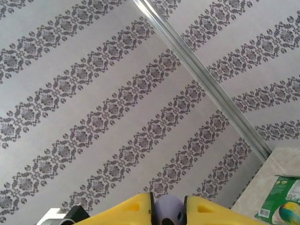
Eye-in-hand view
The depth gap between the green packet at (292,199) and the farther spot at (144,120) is 20.6 cm.
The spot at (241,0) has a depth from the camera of 56.6 cm.
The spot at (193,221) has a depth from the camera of 7.0 cm.
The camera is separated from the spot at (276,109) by 71.3 cm.
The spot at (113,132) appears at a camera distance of 74.0 cm.
